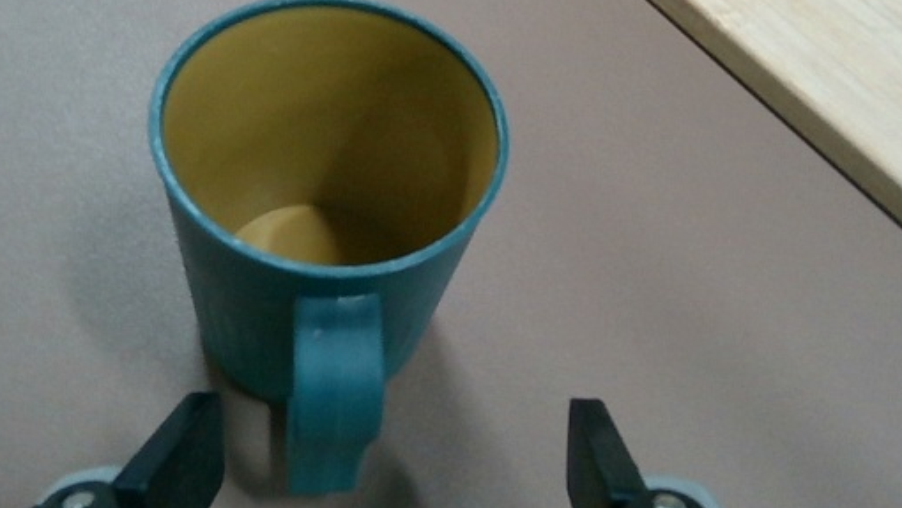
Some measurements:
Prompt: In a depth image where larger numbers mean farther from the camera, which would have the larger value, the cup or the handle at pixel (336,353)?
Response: the cup

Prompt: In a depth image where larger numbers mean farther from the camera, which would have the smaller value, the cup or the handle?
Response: the handle

